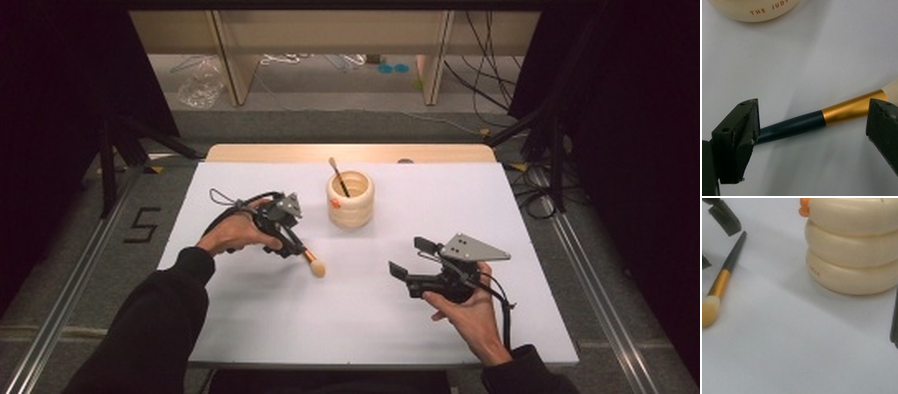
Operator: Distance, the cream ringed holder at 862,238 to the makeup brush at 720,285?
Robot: 147 millimetres
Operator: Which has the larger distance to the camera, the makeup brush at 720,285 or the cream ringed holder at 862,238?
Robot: the makeup brush
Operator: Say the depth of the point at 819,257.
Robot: 291 millimetres
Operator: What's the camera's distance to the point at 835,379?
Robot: 229 millimetres
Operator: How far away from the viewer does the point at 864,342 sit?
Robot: 255 millimetres
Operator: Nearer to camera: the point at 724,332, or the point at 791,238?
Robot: the point at 724,332
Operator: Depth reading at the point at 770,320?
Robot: 277 millimetres
